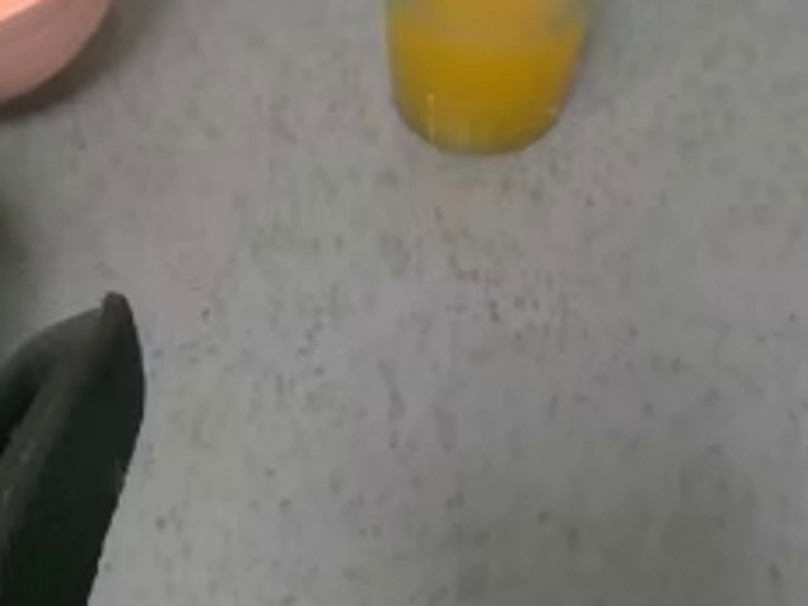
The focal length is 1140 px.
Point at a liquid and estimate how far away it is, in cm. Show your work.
Pixel: (484, 15)
Endpoints: (390, 24), (582, 24)
Apparent size = 582 - 390 = 192 px
Physical size ≈ 6.8 cm
Distance = focal length × physical size / apparent size = 1140 × 6.8 / 192 = 40.4 cm
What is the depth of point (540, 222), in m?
0.445
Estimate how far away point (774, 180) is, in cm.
46.0
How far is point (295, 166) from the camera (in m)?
0.452
